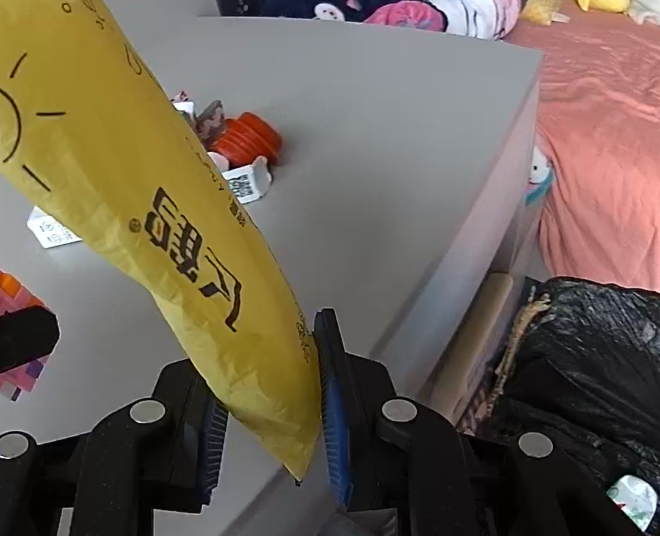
Input: What's the depth to the point at (288, 239), in inches?
Output: approx. 10.0 in
Input: What distance is the point at (138, 341) from the camera at, in inches?
Output: approx. 8.8 in
Input: Report the point-to-point distance between the point at (367, 218) and the point at (138, 341). Report lengths in inches.
Output: approx. 5.7 in
Input: From the camera's point of view, how much farther is the point at (390, 272) than the point at (175, 402), in inches?
Output: approx. 5.8 in
